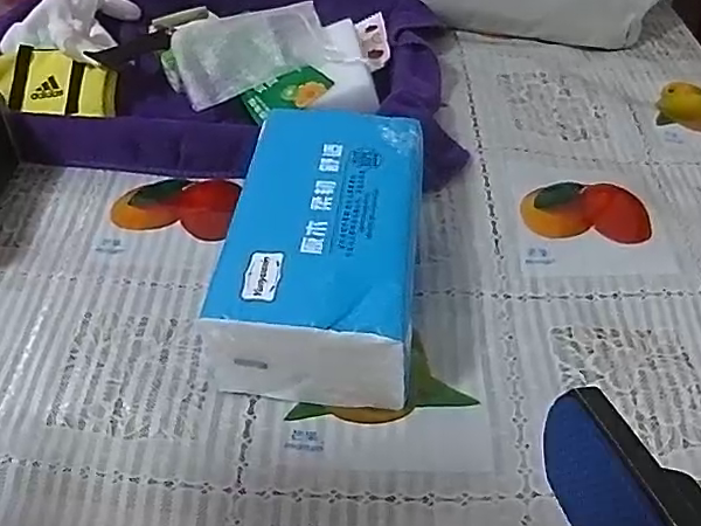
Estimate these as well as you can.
Operator: If this photo were flipped top to bottom, would the blue tissue pack at (306, 312) appear to the right or left of the yellow pouch at (34, 81)?
Robot: Right
Operator: Trading the positions of the yellow pouch at (34, 81) and the blue tissue pack at (306, 312), which of them, the blue tissue pack at (306, 312) or the yellow pouch at (34, 81), moves to the left?
Robot: The blue tissue pack
Operator: A graduated filter darkens the photo progressively toward its bottom edge. Which of the blue tissue pack at (306, 312) or the yellow pouch at (34, 81) gets darkened more?
Robot: The blue tissue pack
